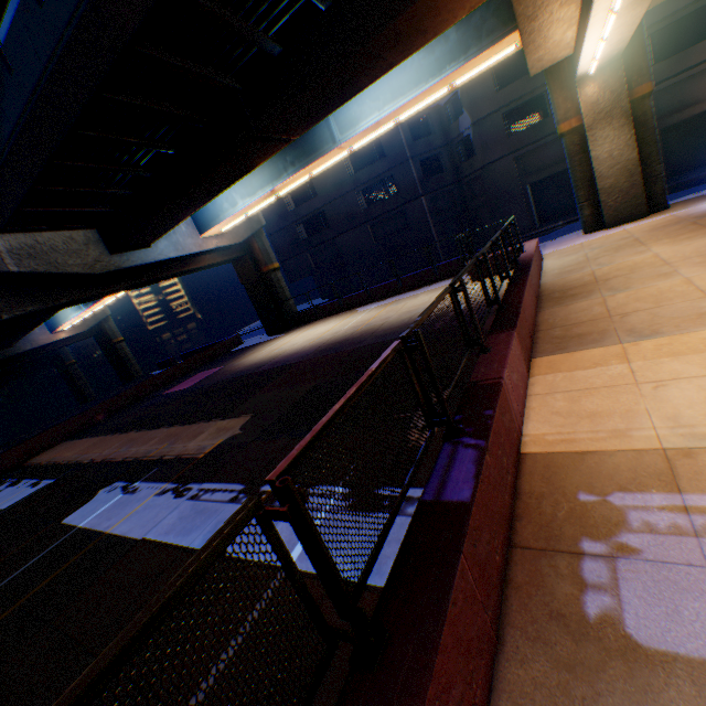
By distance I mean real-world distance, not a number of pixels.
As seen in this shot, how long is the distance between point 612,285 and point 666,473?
23.7 feet

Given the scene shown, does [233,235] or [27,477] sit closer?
[27,477]

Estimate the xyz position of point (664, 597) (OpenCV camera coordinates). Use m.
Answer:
(2.35, 1.84, 2.66)

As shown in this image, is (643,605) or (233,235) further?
(233,235)

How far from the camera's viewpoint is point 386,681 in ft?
6.57

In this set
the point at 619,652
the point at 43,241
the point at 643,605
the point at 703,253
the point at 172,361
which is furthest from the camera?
the point at 172,361

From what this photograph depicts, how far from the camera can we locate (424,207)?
29578 millimetres

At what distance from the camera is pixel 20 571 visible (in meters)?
7.15

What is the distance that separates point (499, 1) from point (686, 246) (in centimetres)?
948

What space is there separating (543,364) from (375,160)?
93.6ft

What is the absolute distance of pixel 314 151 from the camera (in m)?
15.8

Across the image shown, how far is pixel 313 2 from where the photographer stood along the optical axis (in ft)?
27.5

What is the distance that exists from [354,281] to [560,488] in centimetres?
3270

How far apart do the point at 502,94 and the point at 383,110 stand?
633 inches

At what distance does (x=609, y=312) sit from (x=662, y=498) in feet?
18.1

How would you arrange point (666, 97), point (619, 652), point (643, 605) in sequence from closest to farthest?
1. point (619, 652)
2. point (643, 605)
3. point (666, 97)

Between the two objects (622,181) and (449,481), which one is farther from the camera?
(622,181)

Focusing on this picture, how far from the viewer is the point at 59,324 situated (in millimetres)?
34062

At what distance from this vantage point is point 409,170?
28.9 metres

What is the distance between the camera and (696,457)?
3643mm

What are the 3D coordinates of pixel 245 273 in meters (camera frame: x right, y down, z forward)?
(-8.06, -5.99, 26.44)

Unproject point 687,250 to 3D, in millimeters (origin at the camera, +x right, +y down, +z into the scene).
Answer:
(8855, -2699, 9336)

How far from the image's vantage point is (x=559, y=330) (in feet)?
25.7
